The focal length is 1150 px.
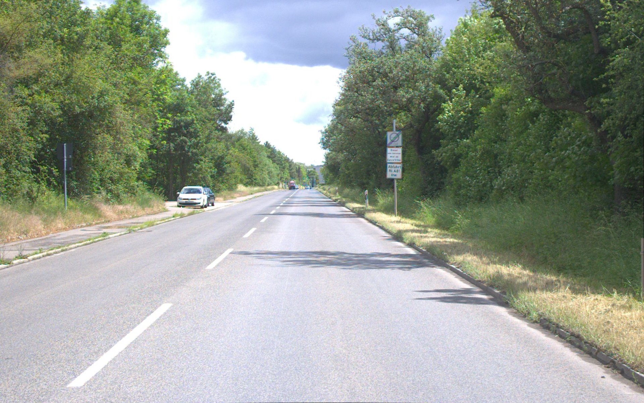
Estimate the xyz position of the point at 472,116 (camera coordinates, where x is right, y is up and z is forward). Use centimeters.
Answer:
(639, 337, 4819)

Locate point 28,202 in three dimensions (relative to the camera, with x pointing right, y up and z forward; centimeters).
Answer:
(-995, -16, 3916)

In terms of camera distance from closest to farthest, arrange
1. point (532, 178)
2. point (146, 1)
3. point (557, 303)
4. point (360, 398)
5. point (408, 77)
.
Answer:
point (360, 398) < point (557, 303) < point (532, 178) < point (408, 77) < point (146, 1)

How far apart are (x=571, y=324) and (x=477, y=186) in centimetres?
3131

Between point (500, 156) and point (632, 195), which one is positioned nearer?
point (632, 195)

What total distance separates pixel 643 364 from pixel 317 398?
2.75 m

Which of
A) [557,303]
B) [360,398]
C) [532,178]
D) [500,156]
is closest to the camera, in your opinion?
[360,398]

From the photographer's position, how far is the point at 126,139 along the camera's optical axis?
51.6 metres

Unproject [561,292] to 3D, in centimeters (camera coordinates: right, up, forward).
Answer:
(300, -117, 1427)

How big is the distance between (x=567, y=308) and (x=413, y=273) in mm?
7053

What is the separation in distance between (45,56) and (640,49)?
78.9ft

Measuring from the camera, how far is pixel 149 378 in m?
8.87

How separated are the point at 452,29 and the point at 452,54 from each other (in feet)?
12.2

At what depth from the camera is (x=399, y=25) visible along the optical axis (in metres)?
55.9

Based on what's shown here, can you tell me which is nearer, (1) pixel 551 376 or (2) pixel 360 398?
(2) pixel 360 398

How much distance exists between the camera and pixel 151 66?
199 feet

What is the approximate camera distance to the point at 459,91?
51251 mm

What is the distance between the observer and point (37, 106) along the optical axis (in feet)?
135

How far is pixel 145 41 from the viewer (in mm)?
60736

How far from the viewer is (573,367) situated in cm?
955

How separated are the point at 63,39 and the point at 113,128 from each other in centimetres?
855

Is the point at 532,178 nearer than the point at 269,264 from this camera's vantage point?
No

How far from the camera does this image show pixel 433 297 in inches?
602
